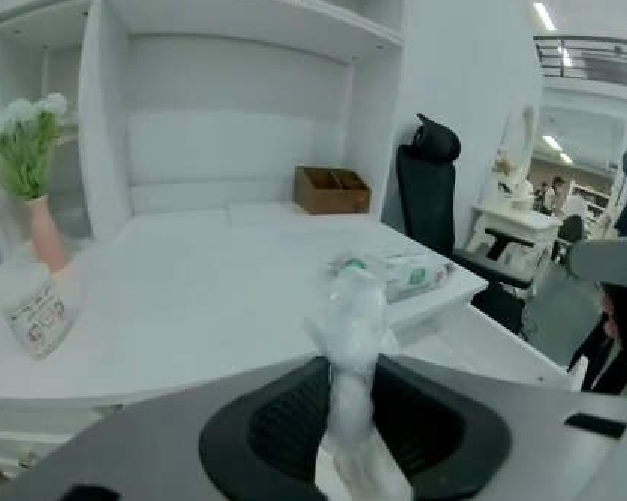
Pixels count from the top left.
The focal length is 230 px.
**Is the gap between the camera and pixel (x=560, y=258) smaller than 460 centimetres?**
yes

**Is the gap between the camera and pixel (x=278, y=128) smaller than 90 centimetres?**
yes

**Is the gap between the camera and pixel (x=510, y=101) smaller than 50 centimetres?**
no

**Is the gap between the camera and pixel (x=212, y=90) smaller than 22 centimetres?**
no

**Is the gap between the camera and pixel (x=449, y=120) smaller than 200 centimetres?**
yes

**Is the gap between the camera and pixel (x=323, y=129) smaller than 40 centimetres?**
no

